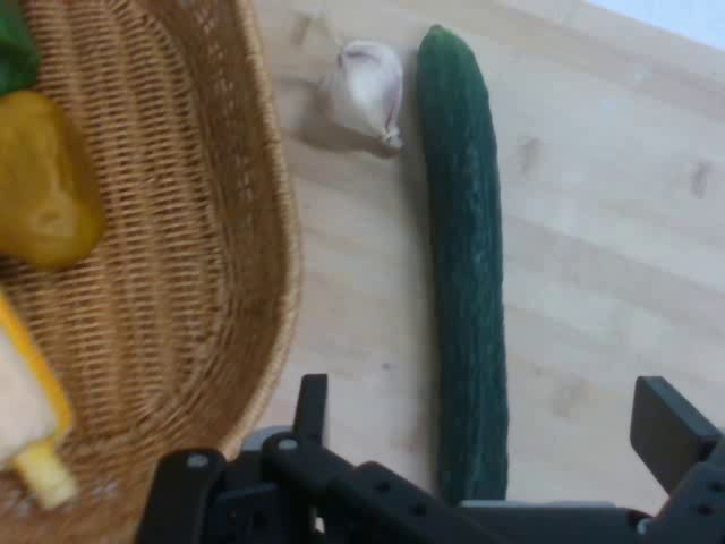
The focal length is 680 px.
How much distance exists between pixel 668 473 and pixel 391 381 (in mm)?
227

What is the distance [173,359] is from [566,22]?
0.965 ft

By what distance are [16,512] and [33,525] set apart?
0.012 m

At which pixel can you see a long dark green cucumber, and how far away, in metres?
[465,260], 0.348 metres

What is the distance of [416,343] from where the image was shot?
374mm

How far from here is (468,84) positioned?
0.363m

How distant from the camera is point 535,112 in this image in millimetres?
395

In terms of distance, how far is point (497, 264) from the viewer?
0.351 metres

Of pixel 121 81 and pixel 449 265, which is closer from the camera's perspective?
pixel 449 265

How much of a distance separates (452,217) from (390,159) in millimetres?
60

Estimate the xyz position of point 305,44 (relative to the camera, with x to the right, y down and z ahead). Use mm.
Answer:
(-34, -132, 402)

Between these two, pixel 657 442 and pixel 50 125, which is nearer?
pixel 657 442

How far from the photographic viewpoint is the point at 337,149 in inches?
15.44

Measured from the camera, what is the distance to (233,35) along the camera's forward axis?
34.0 centimetres

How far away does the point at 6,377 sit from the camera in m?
0.302

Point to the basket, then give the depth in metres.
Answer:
[192,226], 0.377 metres

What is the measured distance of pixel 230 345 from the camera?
36.4 centimetres

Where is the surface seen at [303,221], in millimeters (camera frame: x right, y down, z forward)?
(-34, -28, 385)
